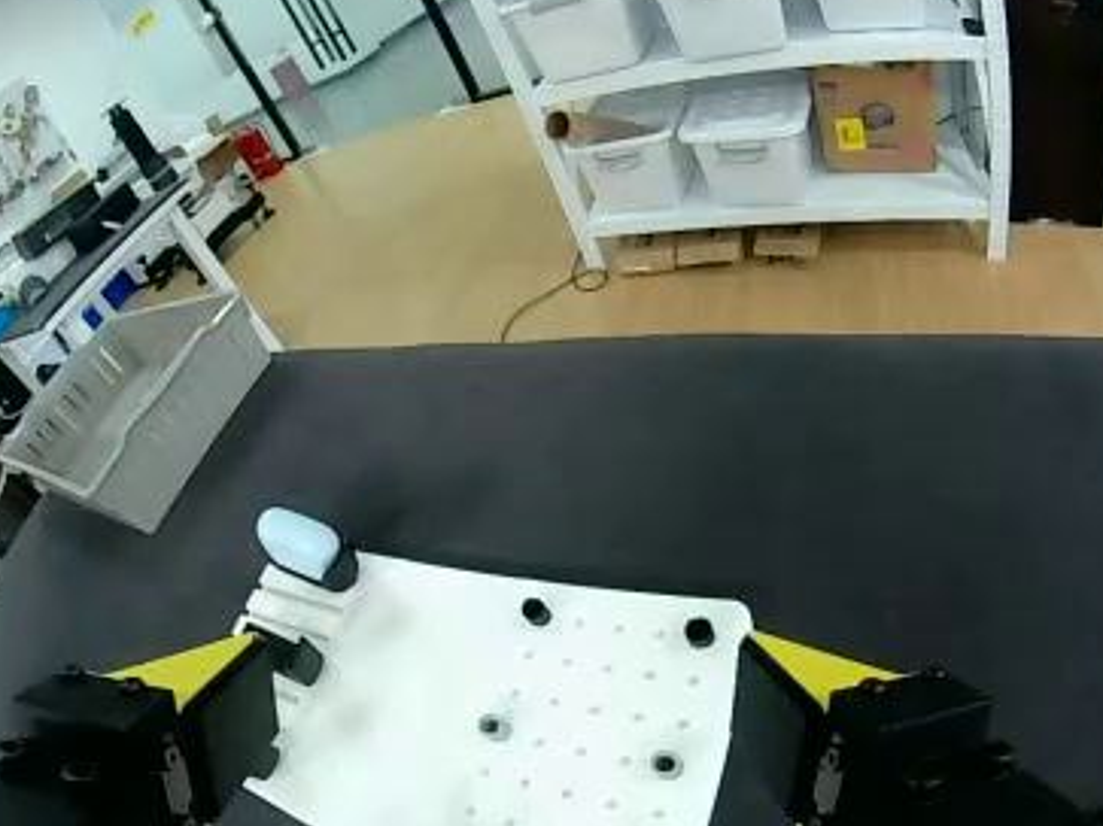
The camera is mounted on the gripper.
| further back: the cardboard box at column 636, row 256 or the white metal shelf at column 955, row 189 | The cardboard box |
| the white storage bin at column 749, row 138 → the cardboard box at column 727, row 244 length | 14.1 inches |
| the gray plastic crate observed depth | 26.2 inches |
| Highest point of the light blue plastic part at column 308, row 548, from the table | 2.4 inches |
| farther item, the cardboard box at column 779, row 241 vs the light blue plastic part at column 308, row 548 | The cardboard box |
